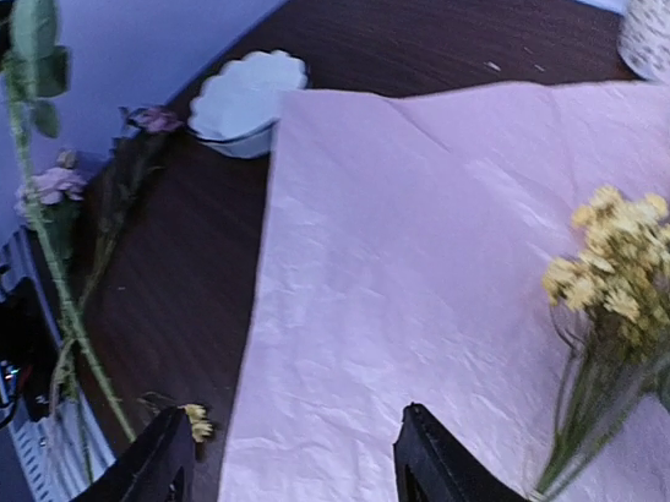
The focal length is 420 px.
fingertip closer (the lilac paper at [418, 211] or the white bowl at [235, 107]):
the lilac paper
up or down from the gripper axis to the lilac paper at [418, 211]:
down
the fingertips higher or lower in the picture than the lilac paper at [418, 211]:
lower
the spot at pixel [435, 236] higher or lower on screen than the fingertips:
higher
